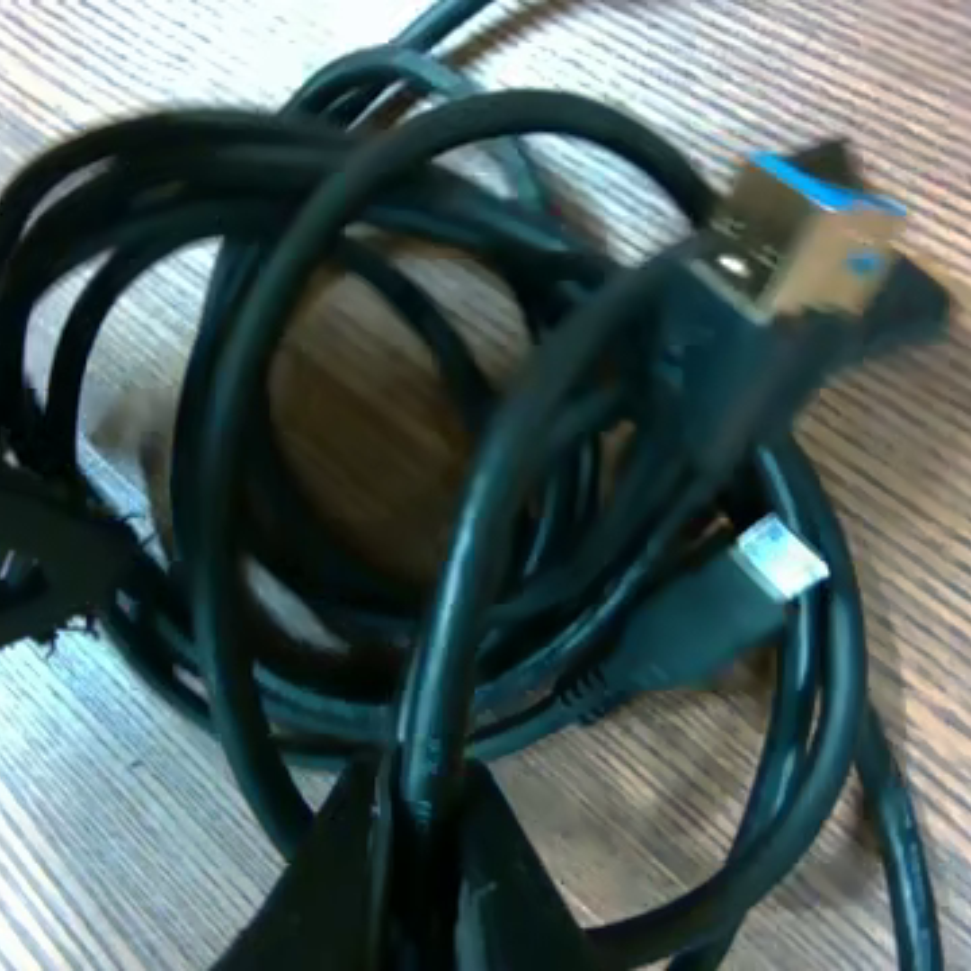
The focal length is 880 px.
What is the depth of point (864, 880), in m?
0.13
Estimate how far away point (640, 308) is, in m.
0.11
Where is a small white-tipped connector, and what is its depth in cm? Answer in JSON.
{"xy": [783, 562], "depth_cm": 11.8}
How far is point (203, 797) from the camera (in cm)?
17.6
